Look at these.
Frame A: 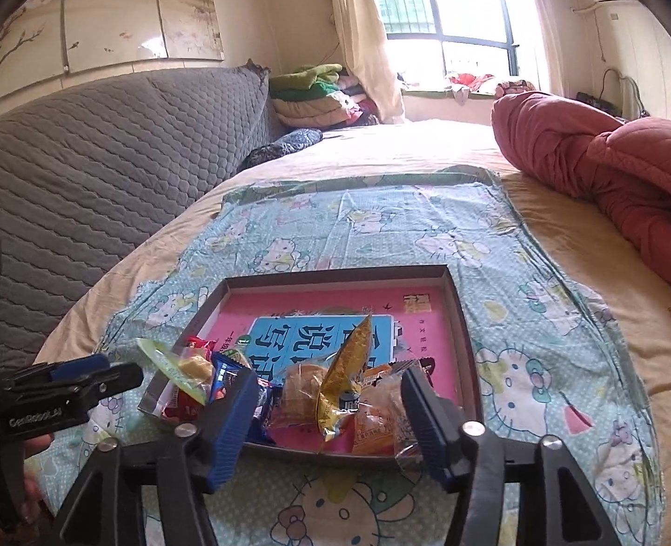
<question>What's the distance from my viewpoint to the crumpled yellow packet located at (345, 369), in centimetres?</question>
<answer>20.0 cm</answer>
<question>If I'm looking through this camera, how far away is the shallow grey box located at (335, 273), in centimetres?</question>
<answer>35.9 cm</answer>
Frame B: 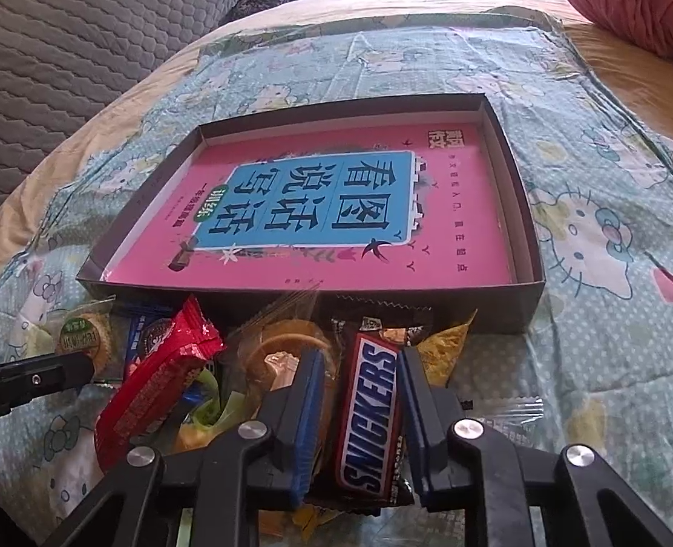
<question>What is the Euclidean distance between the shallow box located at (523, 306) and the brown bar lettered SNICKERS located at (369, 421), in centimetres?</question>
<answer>9.9 cm</answer>
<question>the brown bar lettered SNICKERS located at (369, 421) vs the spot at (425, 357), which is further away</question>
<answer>the spot at (425, 357)</answer>
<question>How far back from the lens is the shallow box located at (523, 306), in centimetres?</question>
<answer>16.1 cm</answer>
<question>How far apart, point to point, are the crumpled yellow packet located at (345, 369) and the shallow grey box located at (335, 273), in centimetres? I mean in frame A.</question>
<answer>17.3 cm</answer>
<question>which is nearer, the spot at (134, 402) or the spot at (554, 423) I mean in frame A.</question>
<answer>the spot at (554, 423)</answer>
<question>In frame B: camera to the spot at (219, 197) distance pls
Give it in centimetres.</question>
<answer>30.9 cm</answer>
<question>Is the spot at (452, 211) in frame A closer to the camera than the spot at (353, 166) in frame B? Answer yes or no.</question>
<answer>no</answer>
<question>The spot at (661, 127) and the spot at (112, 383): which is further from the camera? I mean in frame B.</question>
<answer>the spot at (661, 127)</answer>
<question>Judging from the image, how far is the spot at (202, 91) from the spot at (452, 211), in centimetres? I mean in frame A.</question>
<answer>116.5 cm</answer>
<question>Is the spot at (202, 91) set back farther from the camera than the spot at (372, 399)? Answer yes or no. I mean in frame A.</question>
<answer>yes</answer>
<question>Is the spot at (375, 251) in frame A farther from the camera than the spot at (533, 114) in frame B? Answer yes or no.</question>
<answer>yes</answer>
